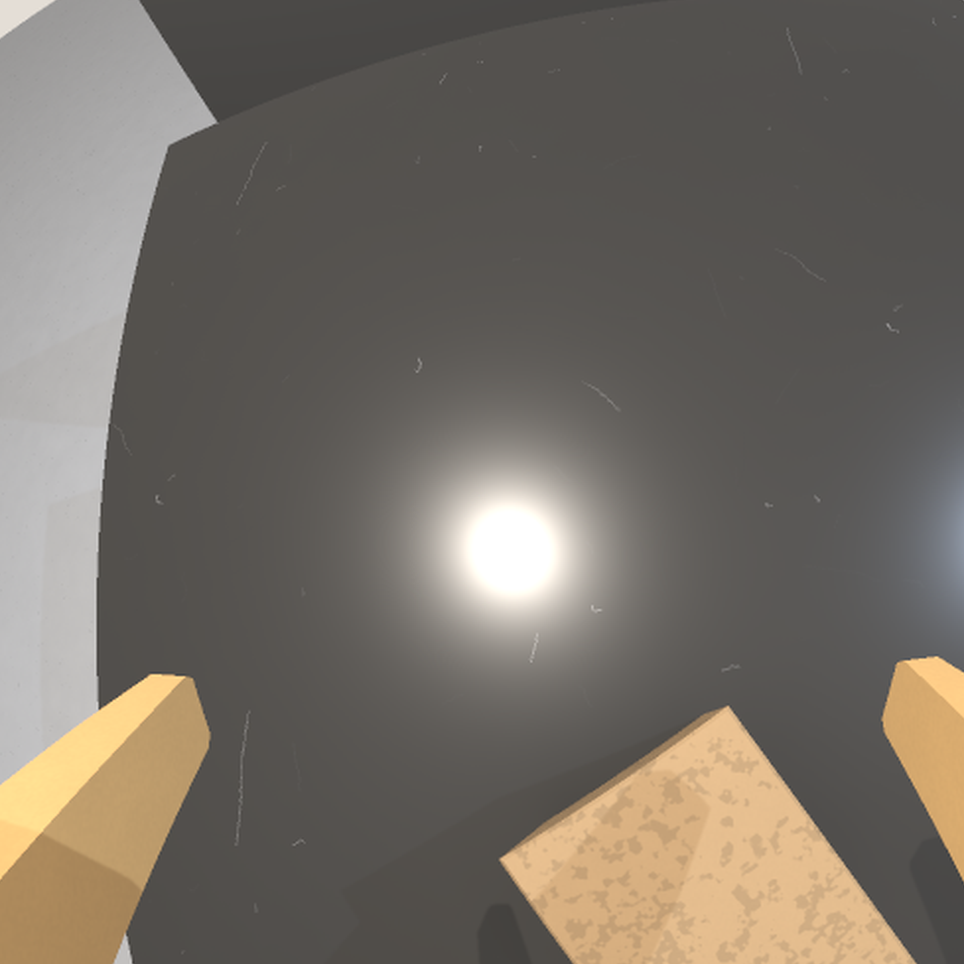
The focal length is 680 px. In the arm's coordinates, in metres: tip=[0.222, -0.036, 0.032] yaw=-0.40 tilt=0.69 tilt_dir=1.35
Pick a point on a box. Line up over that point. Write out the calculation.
Box: pixel (708, 897)
Spot straight below the gripper: (600, 725)
Gap right in the picture ≈ 0.025 m
Gap up in the picture ≈ -0.038 m
Picture right, in the arm's axes = (cos(yaw), sin(yaw)) = (cos(-0.40), sin(-0.40)) = (0.921, -0.389)
Picture up, in the arm's axes = (-sin(yaw), cos(yaw)) = (0.389, 0.921)
Move = gap right × picture right + gap up × picture up = 0.025 × (0.921, -0.389) + (-0.038) × (0.389, 0.921) = (0.008, -0.045) m
Goal = tip + move = (0.222, -0.036) + (0.008, -0.045) = (0.230, -0.081) m
Length of the move = √(0.008² + (-0.045)²) = 0.046 m
Lined up already (within 0.02 m)? 0.046 ≥ 0.02, so no
